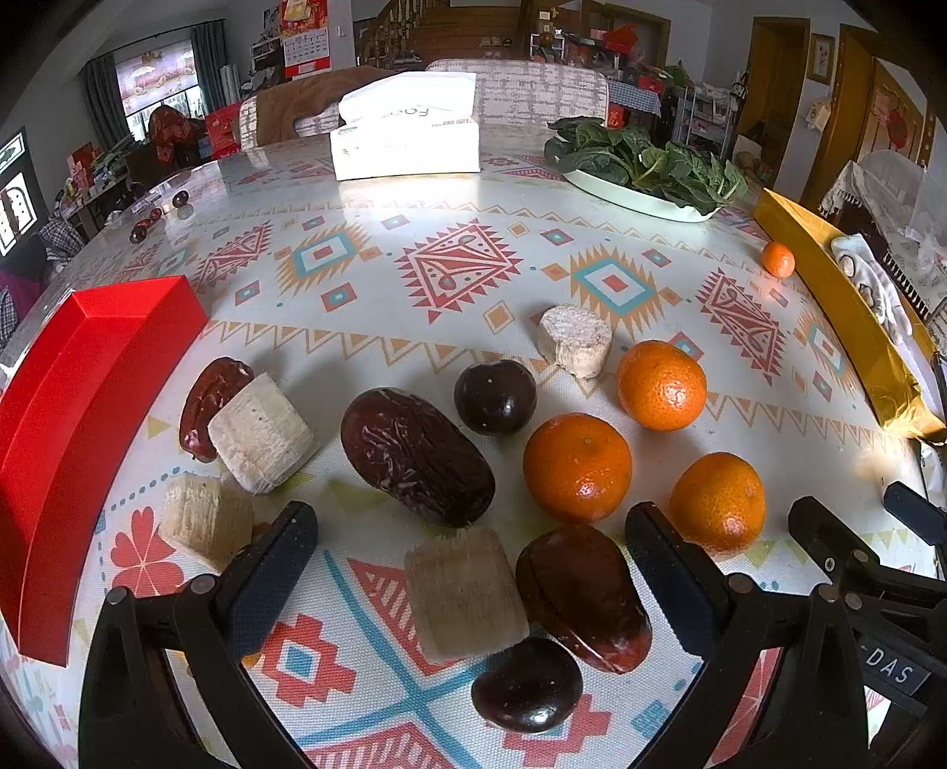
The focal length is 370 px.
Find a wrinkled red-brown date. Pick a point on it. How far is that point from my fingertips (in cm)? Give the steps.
Where the fingertips would meet: pixel (472, 493), depth ≈ 13.1 cm
Wrinkled red-brown date: pixel (399, 442), depth ≈ 9.7 cm
Forward = object depth - fingertip depth = 9.7 - 13.1 = -3.4 cm
Right of the fingertips ≈ -2.0 cm
Down from the fingertips ≈ -2.3 cm
Distance = sqrt(forward^2 + right^2 + down^2) = sqrt((-3.4)^2 + (-2.0)^2 + (-2.3)^2) = 4.6 cm
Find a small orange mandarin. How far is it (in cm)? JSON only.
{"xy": [577, 460], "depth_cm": 9.7}
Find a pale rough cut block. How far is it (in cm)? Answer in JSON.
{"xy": [465, 599], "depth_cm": 7.6}
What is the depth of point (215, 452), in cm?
11.5
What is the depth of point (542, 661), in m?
0.072
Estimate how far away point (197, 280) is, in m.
0.208
